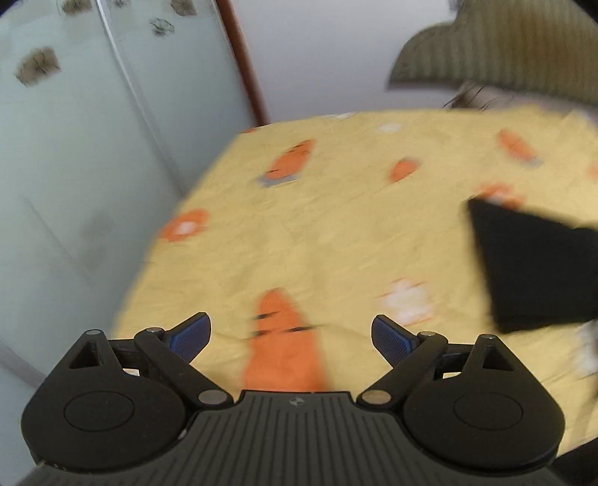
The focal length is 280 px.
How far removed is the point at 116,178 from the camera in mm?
643

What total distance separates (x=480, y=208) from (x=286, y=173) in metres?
0.381

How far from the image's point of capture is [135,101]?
0.672m

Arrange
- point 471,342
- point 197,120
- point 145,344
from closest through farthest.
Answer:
1. point 145,344
2. point 471,342
3. point 197,120

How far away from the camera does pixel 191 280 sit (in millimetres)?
391

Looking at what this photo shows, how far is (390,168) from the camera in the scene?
0.501 m

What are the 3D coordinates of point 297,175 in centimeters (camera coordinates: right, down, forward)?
(0.2, -15.3, 54.7)

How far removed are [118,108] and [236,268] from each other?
0.662 m

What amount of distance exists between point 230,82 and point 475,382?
152.2cm

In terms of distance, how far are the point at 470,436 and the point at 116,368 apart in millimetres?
94

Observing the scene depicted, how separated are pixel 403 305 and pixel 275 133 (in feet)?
2.100

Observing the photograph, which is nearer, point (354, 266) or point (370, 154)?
point (354, 266)

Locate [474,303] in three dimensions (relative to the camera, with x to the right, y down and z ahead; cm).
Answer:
(20.6, 6.0, 27.0)

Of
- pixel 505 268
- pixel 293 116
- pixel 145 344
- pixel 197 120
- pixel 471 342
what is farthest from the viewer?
pixel 293 116

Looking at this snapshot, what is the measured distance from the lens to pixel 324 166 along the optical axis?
1.814 feet

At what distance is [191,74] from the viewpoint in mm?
923

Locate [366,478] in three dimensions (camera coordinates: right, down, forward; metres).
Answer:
(0.013, 0.041, 0.037)

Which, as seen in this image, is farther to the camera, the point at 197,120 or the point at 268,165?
the point at 197,120

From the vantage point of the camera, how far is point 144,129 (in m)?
0.727

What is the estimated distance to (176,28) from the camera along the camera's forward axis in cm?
77.4

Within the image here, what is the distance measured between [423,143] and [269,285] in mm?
473

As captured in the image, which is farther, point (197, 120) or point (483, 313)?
point (197, 120)

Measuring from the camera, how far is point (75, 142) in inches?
19.59
